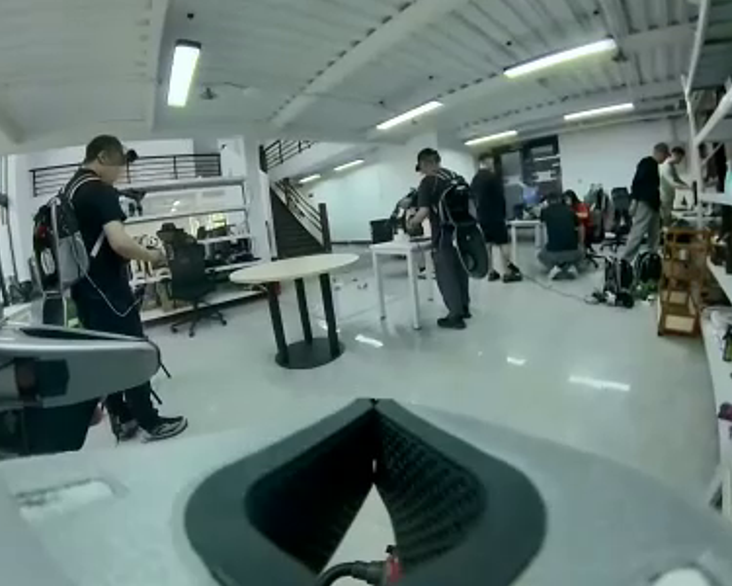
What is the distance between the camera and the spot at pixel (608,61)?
About 241 centimeters

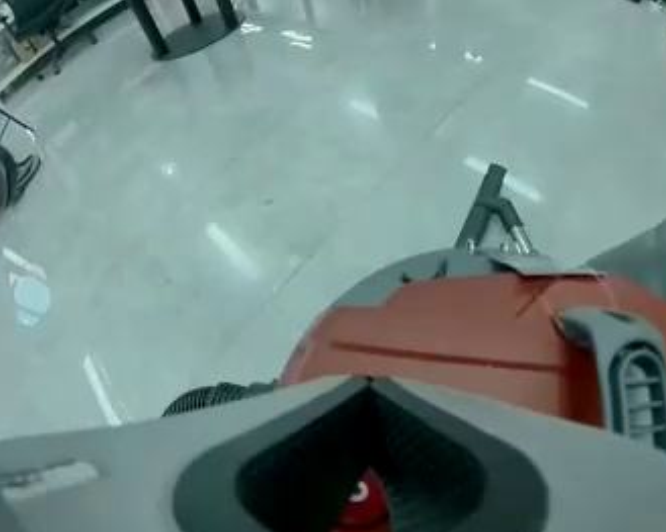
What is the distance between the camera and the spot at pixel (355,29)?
About 108 centimeters

